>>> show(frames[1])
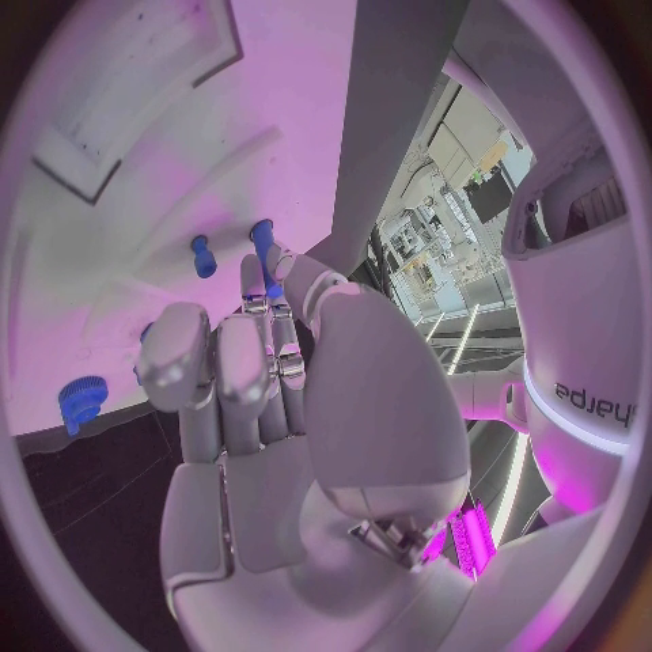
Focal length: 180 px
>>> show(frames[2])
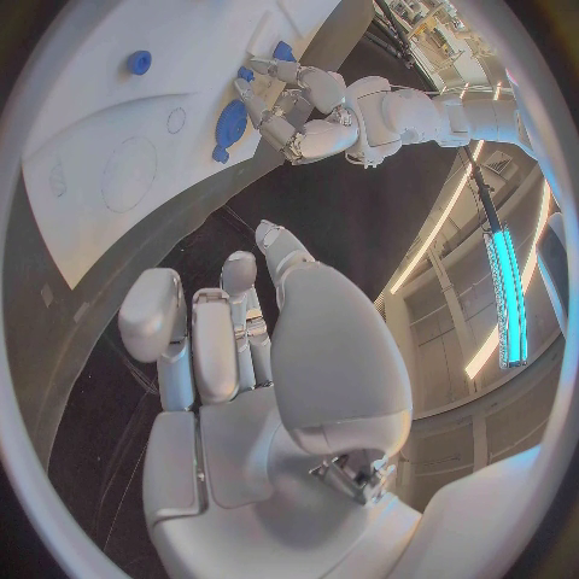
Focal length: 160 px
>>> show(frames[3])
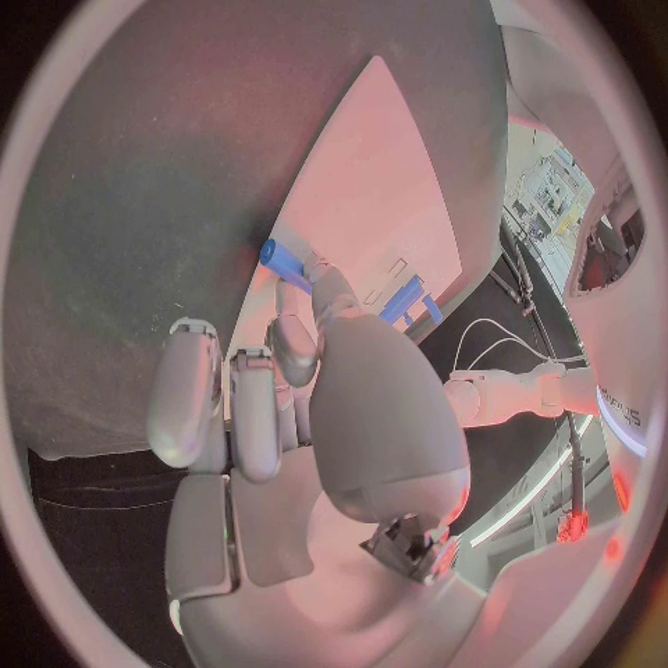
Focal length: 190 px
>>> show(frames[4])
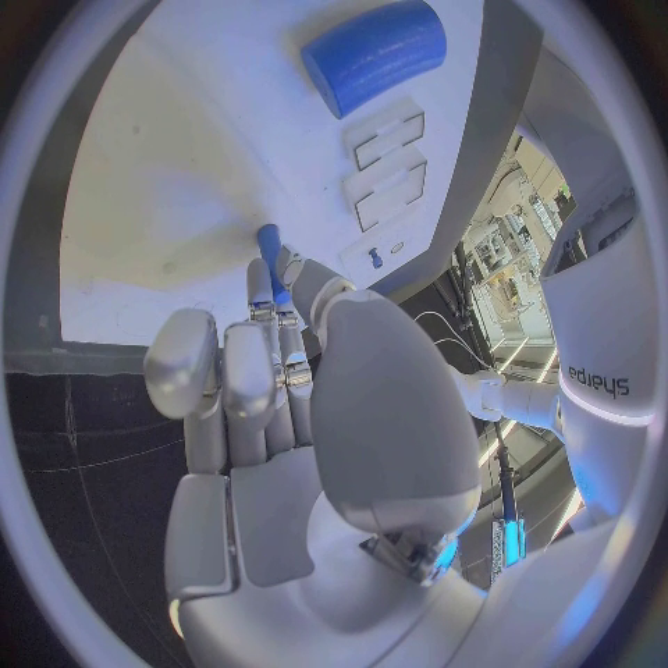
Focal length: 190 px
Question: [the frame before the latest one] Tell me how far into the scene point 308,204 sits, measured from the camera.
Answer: It's 10.0 cm away.

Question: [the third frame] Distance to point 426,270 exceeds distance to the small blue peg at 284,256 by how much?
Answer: Something like 12.9 cm.

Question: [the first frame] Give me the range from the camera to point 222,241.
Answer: Estimated at 12.0 cm.

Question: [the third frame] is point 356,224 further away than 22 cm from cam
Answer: No.

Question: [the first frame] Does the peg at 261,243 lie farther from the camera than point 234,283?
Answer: No.

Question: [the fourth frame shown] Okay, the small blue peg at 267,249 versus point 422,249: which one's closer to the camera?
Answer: Closer: the small blue peg at 267,249

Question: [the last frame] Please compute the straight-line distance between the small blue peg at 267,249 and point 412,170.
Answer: My estimate is 12.5 cm.

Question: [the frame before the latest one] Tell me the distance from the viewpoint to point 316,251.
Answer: I'd say 12.9 cm.

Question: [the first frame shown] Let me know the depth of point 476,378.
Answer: Estimated at 31.9 cm.

